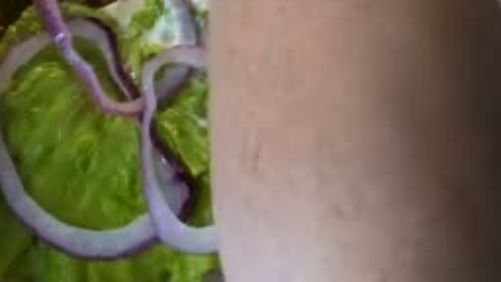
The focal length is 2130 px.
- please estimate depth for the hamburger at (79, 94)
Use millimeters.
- 741 millimeters.
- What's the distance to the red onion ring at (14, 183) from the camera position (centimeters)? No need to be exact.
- 73 centimeters.
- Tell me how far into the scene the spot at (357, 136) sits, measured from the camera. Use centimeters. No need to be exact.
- 51 centimeters.
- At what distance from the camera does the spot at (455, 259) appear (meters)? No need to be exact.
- 0.50 meters.
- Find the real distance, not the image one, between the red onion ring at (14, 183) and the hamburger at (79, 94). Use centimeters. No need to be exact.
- 4 centimeters.
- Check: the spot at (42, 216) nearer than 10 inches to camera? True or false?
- False.
